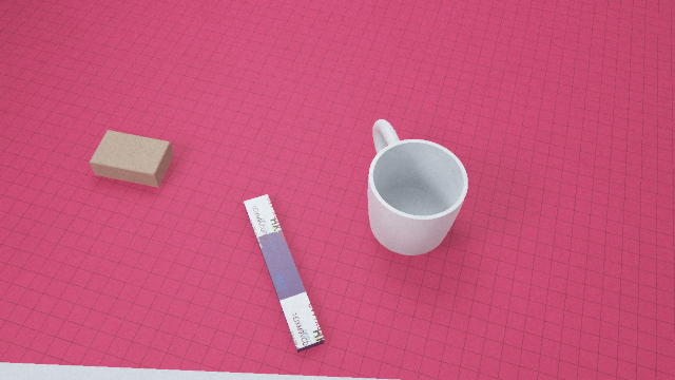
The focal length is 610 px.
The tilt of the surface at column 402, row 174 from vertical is 6 degrees.
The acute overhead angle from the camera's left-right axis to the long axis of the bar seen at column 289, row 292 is 69 degrees.
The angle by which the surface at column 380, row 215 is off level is 87 degrees.
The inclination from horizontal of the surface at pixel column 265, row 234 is 0 degrees.
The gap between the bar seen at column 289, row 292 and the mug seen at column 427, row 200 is 6.6 centimeters.
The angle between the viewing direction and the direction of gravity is 35 degrees.
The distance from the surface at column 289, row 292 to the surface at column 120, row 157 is 18.0 centimeters.
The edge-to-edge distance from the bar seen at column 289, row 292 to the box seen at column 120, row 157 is 7.3 centimeters.
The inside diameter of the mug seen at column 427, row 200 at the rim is 6.6 centimeters.
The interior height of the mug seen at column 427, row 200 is 5.2 centimeters.
